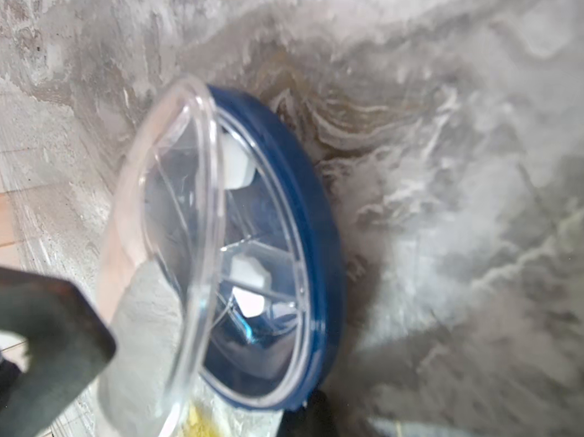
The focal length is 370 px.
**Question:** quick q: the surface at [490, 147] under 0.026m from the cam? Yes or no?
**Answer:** no

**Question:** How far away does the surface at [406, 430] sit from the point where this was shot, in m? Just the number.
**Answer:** 0.078

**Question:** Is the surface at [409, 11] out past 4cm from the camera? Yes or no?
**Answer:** yes

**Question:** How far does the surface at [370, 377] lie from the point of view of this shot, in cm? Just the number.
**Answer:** 8.2

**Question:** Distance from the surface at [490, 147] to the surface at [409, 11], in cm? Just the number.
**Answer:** 2.5

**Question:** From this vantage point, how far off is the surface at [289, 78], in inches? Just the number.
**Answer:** 3.2

